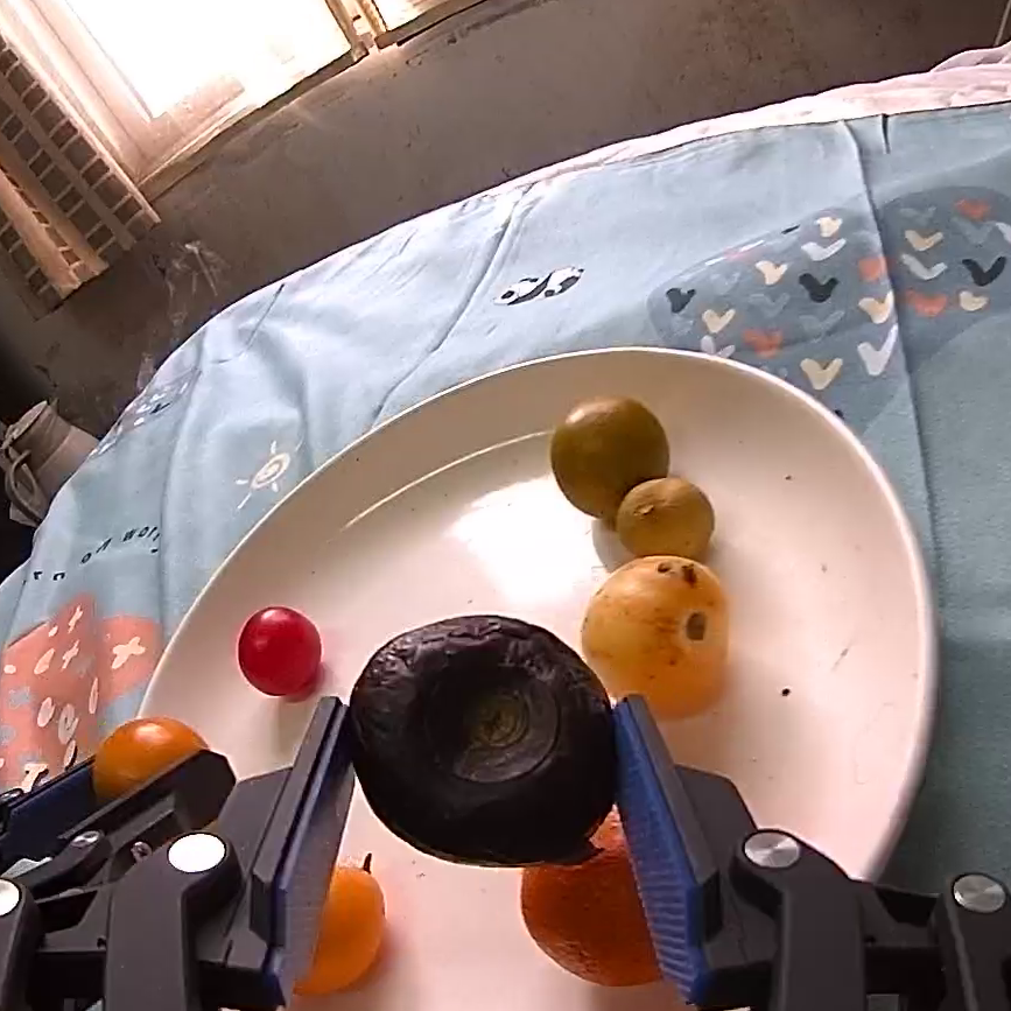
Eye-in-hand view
> To give the dark wrinkled fruit at x=482, y=729 more sideways clearance from the small red tomato at x=280, y=650, which way should the dark wrinkled fruit at x=482, y=729 be slid in the image, right or left?
right
> In pixel coordinates with the origin at the top-left and y increasing downward, which has the smaller y value: the large orange mandarin at x=585, y=918 or the small red tomato at x=280, y=650?
the small red tomato
> In a left-right mirrored copy of the photo, which side of the small red tomato at x=280, y=650 is the large orange mandarin at x=585, y=918 on, left or right?
left
